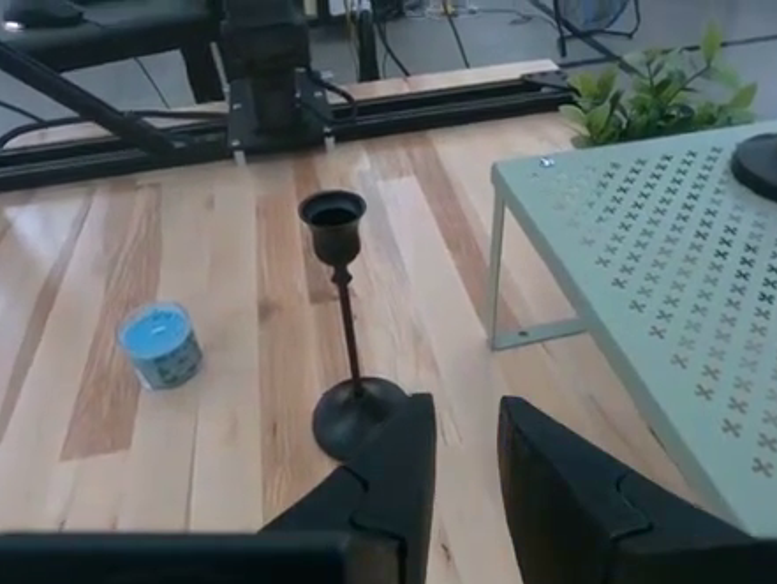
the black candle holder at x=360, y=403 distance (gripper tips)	28 centimetres
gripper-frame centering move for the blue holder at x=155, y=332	20 centimetres to the left, 10 centimetres down
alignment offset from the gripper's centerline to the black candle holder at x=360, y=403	5 centimetres to the left, 13 centimetres down
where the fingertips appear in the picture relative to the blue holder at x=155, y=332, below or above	below
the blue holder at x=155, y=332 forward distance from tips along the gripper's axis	28 centimetres
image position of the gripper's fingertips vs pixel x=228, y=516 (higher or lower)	higher
